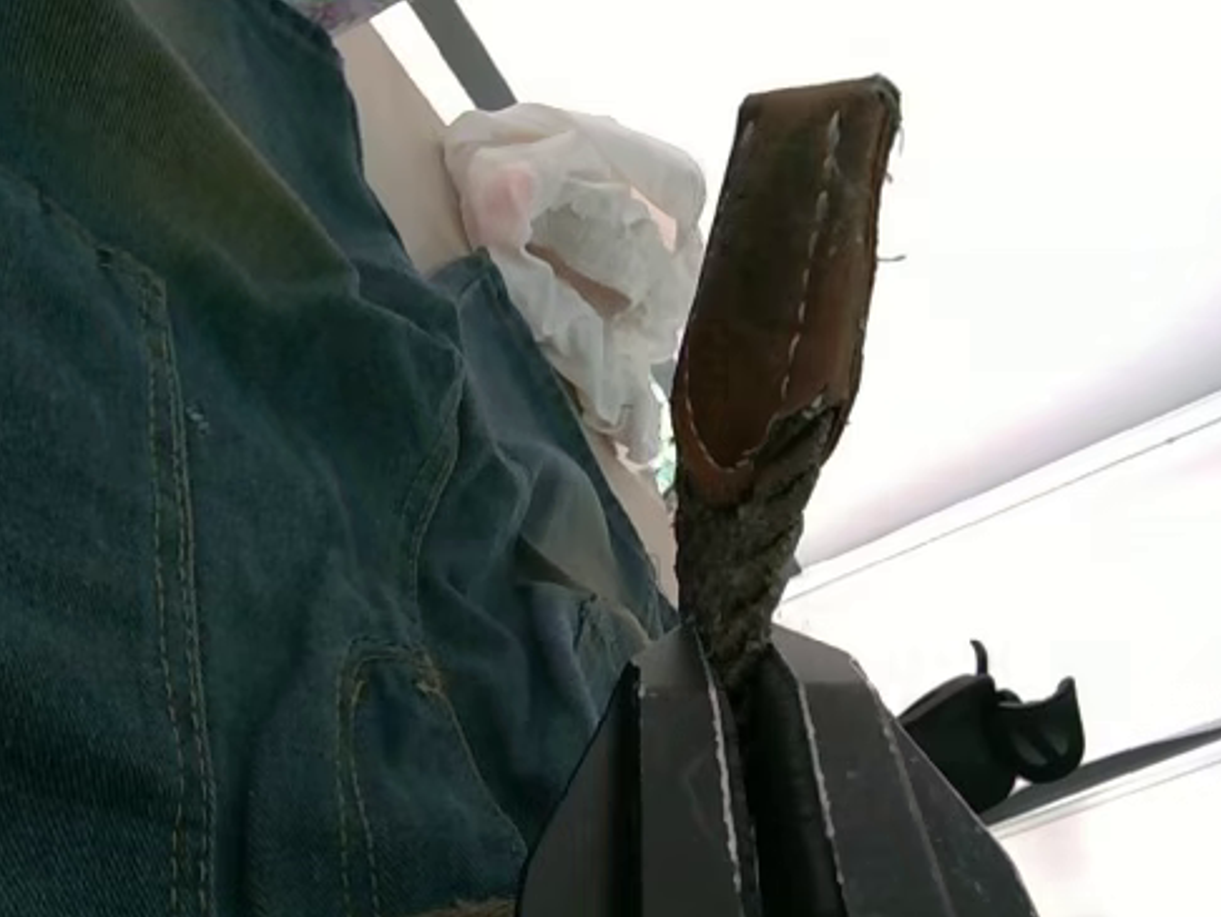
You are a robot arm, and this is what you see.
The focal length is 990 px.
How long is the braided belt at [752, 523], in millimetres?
My estimate is 51 mm.
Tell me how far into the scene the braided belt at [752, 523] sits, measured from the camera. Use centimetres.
The braided belt at [752, 523] sits about 8.4 cm away.
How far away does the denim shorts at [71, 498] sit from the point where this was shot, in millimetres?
Roughly 172 mm.
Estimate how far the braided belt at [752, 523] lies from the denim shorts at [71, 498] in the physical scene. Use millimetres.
It's about 141 mm.
